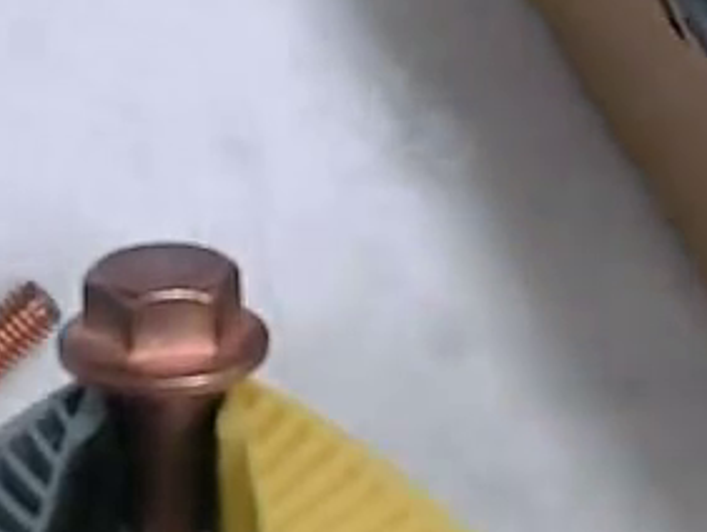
- So is the spot at (387, 126) further from the camera than 90 millimetres, would you say? True or false?
= true
- Work out how far the spot at (63, 53) is from the camera's viewpoint. [millimetres]
= 180
- Guess how far the spot at (8, 309) is from the lens. [millimetres]
= 176
- How far off is the spot at (419, 314) from the spot at (63, 53), in millimetres?
= 73
- How much distance separates the camera from the spot at (429, 455), in millimetres?
= 194
- Compute the norm of the vector from the spot at (277, 422) to the spot at (256, 252). [millimetres]
= 73
